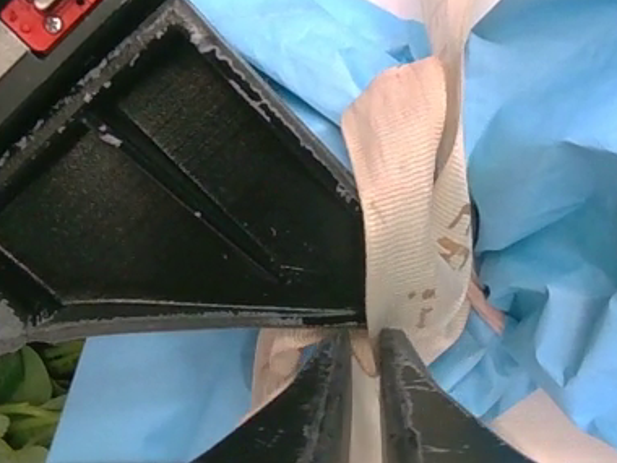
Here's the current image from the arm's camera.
7 cm: is the surface at [499, 174] farther than that from the camera? True or false?
true
What distance is the surface at [236, 200] from the camera at? Answer in a sentence.
The camera depth at the surface at [236, 200] is 12.8 cm.
distance from camera to the surface at [13, 114]? Answer in a sentence.
The surface at [13, 114] lies at roughly 10.7 cm from the camera.
From where this photo was taken, how far away is the surface at [288, 190]? Answer in a sentence.
Judging by eye, the surface at [288, 190] is 13.0 cm from the camera.
